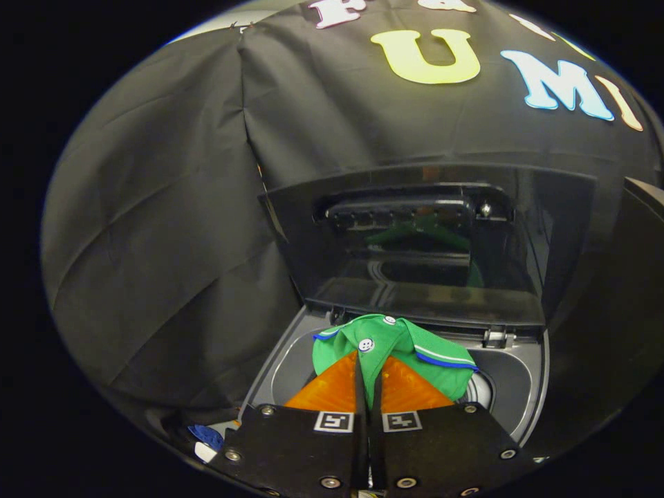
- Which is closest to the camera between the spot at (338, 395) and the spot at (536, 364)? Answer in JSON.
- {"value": "spot at (338, 395)"}
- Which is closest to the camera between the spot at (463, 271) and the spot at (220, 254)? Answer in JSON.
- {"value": "spot at (463, 271)"}
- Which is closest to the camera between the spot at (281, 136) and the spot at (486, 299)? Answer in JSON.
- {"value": "spot at (486, 299)"}
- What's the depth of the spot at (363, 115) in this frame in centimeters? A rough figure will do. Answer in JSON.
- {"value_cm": 56}
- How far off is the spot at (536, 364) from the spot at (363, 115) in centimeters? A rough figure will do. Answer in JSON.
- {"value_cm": 76}
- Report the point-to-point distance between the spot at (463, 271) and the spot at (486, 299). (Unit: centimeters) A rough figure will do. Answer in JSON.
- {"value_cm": 6}
